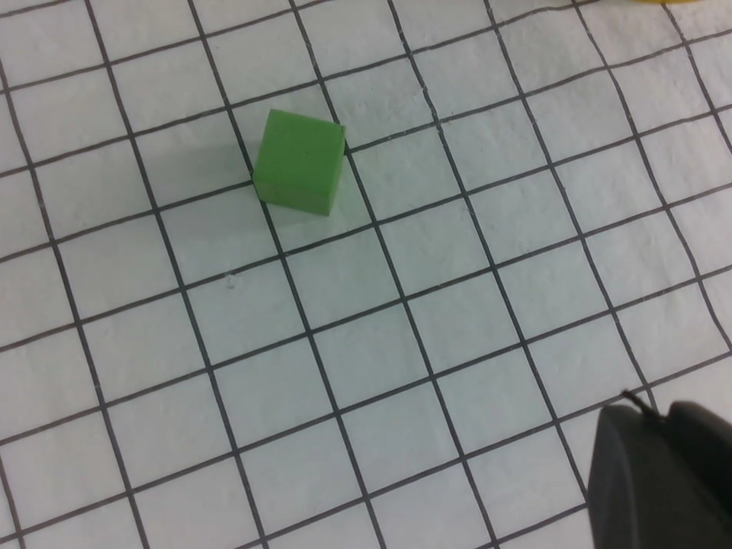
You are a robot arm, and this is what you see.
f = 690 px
- depth of the surface at 40,261
[centimetres]
- 32.9 centimeters.
- From the camera, how far is the surface at 285,46 (centimetres)?
- 36.1 centimeters.
- From the camera's viewpoint, is the surface at 72,463 closer in than the surface at 720,183? Answer yes or no.
- Yes.
